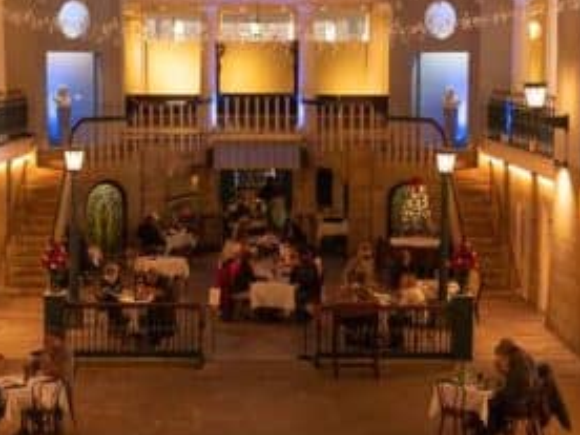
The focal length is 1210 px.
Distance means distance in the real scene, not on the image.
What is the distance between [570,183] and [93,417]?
8.12 m

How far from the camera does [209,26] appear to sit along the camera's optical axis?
2806cm

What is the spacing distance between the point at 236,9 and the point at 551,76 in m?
11.7

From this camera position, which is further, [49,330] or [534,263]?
[534,263]

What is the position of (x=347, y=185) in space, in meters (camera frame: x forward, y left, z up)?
(26.30, -1.25, 0.69)

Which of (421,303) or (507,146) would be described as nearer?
(421,303)

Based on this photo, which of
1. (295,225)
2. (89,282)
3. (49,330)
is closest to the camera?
(49,330)

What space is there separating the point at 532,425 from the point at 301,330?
5804 millimetres

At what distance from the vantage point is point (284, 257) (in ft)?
67.7

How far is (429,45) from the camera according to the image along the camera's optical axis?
2755cm

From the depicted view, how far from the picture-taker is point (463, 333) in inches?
670

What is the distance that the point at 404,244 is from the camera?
75.1 ft

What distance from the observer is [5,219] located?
75.7 ft

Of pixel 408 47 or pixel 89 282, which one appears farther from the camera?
pixel 408 47

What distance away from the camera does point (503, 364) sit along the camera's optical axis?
13.5 m

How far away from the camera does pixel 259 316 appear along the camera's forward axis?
19.7 metres

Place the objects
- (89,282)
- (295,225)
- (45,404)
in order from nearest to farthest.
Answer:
(45,404) → (89,282) → (295,225)

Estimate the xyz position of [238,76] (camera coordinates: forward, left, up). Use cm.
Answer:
(3285, 140, 384)

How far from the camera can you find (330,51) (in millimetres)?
32757

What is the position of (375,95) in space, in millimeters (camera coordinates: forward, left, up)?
(32448, -2277, 3273)

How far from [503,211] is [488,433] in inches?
418

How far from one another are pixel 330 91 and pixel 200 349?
16.8 metres

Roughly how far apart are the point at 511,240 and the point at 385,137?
395 centimetres
